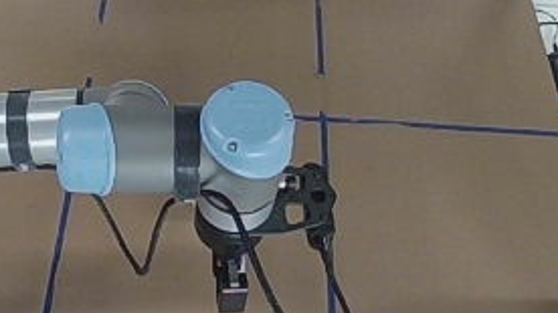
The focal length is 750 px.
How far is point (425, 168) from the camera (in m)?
1.184
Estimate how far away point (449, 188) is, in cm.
116.1
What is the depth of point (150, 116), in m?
0.618
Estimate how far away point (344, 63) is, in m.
1.310
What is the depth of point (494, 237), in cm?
111.4
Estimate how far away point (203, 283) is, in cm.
106.7
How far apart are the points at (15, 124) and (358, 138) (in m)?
0.670
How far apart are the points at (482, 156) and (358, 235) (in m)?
0.258
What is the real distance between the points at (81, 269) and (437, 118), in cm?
63.3
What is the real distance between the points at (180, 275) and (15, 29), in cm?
56.5
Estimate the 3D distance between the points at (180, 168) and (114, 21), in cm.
79.8
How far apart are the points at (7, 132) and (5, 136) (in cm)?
0.5
